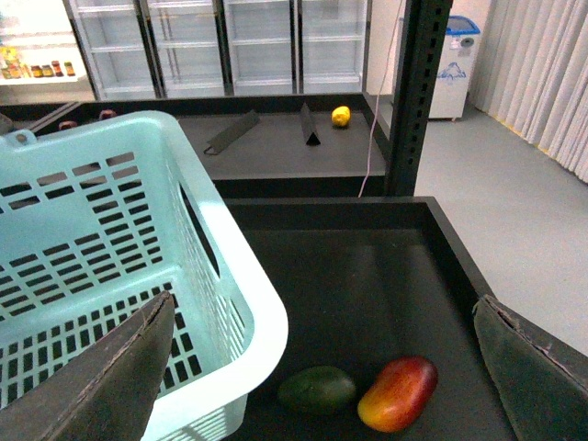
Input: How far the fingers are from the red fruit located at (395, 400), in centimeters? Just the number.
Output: 41.0
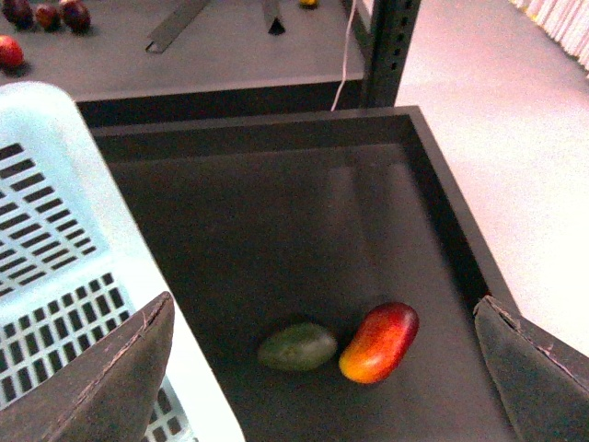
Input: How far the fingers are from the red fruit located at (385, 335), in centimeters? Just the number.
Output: 38.2
